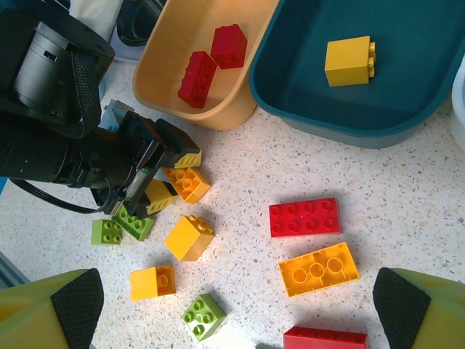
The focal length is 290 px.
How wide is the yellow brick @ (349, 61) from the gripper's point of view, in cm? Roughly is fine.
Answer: It's about 4 cm across.
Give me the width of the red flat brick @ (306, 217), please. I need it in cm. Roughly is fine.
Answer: Best guess: 3 cm.
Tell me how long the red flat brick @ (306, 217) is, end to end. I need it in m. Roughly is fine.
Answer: 0.06 m, roughly.
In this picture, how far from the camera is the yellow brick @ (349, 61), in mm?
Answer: About 266 mm from the camera.
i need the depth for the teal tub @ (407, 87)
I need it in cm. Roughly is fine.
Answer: 27 cm from the camera.
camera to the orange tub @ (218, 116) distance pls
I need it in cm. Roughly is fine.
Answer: About 30 cm from the camera.
